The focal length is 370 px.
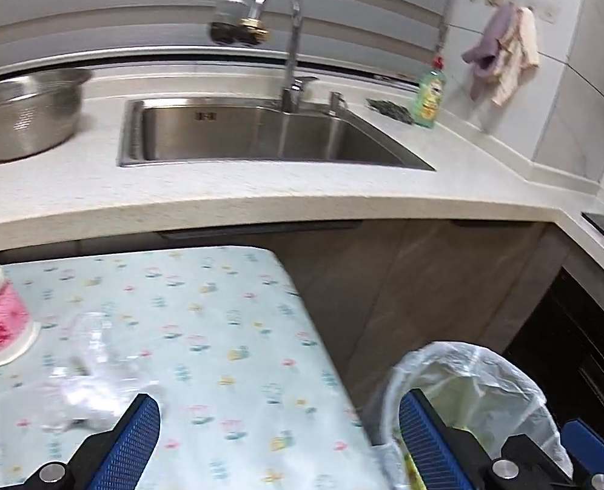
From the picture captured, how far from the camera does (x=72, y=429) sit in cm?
23.4

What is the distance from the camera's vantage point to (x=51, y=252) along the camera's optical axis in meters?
0.411

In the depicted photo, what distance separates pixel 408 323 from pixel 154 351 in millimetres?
637

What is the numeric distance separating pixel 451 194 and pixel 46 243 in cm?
62.6

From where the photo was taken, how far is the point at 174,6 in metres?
0.764

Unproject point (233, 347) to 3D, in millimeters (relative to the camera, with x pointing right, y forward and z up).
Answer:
(-65, 343, -98)

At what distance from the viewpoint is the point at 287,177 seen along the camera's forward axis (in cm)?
52.7

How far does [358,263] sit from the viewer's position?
0.629 metres

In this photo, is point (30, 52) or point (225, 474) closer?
point (225, 474)

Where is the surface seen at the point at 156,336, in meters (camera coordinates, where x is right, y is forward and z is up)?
(-0.141, 0.334, -0.087)

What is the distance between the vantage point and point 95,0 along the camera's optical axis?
0.665 m

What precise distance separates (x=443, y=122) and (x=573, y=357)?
814 mm

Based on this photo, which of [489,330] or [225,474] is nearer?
[225,474]

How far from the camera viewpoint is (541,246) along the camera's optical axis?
33.45 inches

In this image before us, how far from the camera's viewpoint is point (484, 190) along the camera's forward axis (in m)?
0.696

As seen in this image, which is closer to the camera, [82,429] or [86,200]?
[82,429]

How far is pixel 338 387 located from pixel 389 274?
382 mm
